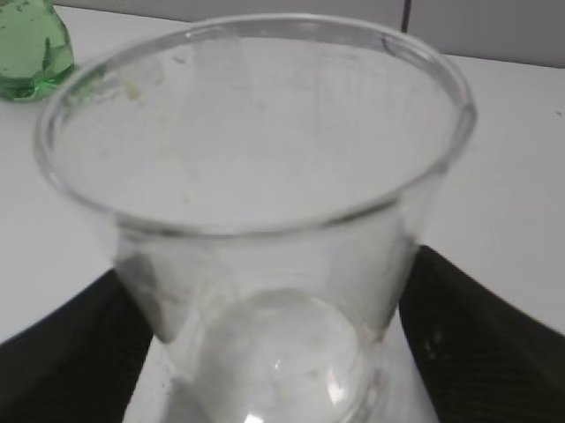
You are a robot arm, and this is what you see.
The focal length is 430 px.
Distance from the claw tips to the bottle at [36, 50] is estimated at 239 mm.
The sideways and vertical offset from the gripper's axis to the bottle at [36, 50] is 145 mm to the left and 44 mm up.
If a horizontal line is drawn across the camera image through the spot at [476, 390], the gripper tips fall above it.
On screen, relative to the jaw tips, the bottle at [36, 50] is higher.
